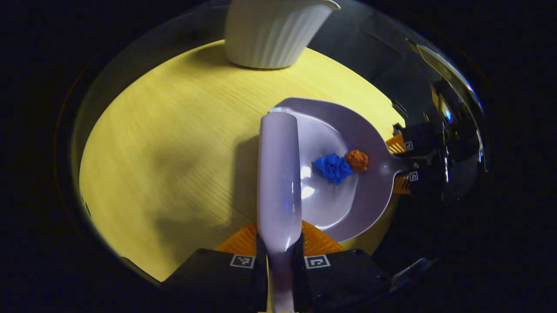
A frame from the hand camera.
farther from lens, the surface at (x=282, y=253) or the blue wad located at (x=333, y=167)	The blue wad located at (x=333, y=167).
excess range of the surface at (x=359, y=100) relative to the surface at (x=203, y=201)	135 millimetres.
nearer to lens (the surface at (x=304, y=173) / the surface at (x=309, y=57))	The surface at (x=304, y=173).
